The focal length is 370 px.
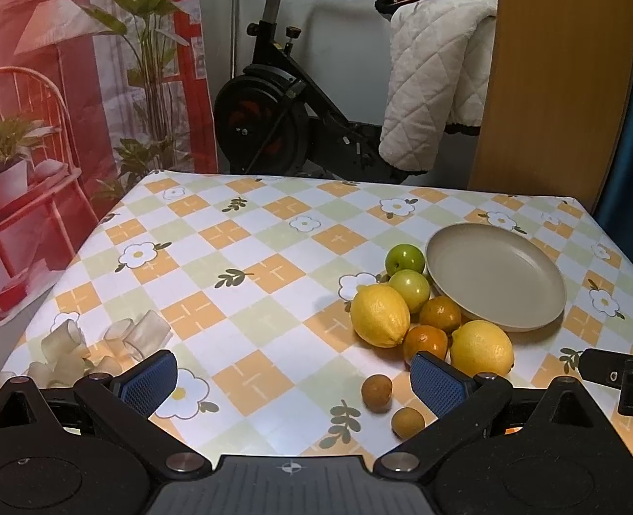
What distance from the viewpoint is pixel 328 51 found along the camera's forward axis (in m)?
1.371

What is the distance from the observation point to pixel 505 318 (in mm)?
381

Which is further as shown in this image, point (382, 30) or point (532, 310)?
point (382, 30)

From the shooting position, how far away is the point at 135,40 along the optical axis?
0.801m

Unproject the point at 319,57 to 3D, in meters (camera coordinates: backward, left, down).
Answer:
(-1.405, -0.023, -0.857)

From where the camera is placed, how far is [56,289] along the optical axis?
398 millimetres

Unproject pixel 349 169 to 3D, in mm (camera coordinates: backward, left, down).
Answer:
(-1294, -119, -317)

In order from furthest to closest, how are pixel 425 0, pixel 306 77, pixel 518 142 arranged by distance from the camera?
pixel 306 77 → pixel 425 0 → pixel 518 142

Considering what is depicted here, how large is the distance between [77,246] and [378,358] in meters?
0.930

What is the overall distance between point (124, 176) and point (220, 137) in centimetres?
64.0

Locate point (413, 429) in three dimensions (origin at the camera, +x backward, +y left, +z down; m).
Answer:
(-0.270, -0.081, 0.140)

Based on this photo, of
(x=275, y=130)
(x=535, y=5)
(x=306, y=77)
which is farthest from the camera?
(x=275, y=130)

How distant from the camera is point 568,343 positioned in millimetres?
354

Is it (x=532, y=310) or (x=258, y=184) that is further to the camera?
(x=258, y=184)

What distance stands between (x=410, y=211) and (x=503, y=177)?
0.353 m

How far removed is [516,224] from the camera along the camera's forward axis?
1.805 ft

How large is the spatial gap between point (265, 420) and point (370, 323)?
0.419ft

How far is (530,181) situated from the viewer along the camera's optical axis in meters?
0.718

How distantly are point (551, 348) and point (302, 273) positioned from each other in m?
0.314

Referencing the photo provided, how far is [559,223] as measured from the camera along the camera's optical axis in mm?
566

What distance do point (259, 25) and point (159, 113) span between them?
1.694ft

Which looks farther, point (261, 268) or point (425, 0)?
point (425, 0)

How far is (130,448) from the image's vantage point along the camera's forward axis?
0.201 feet
